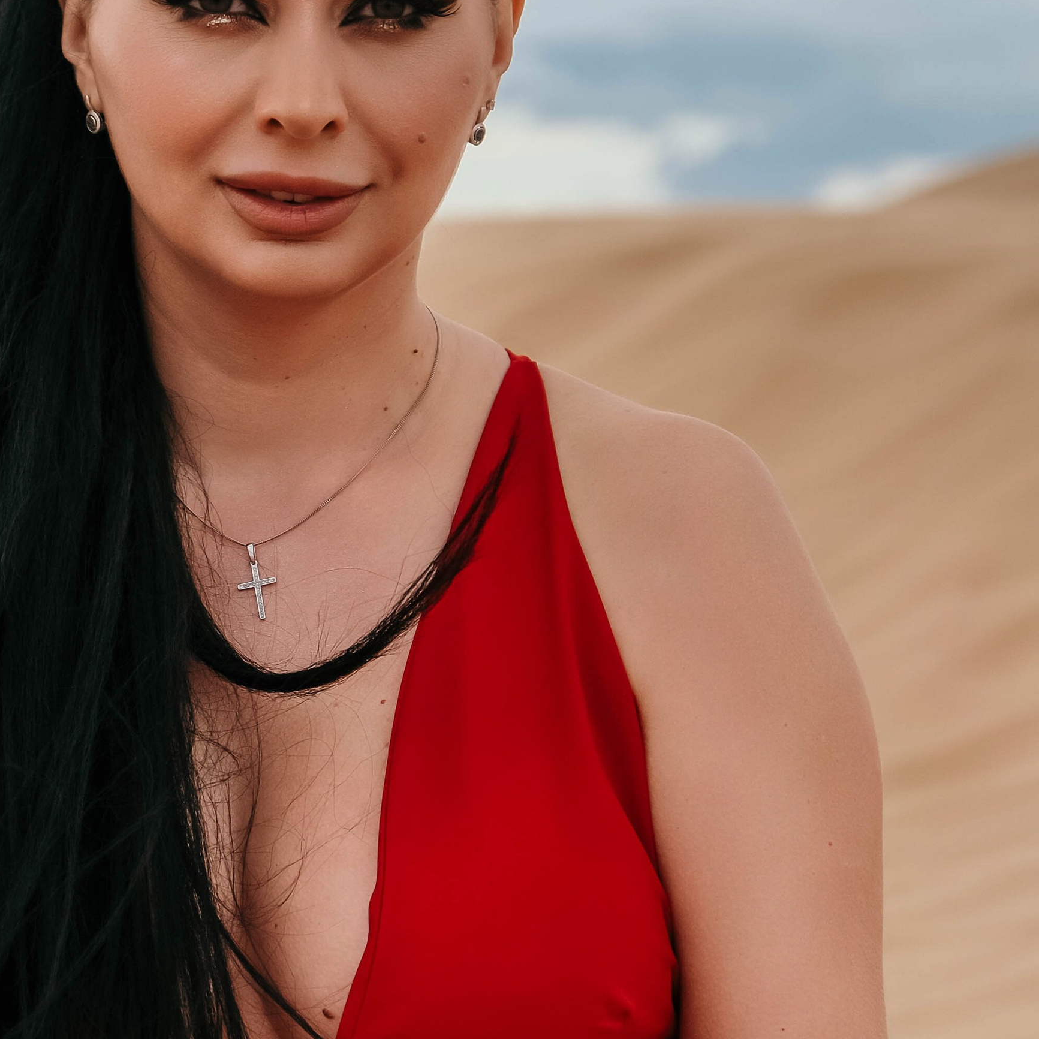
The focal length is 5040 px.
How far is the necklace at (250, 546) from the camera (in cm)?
186.5
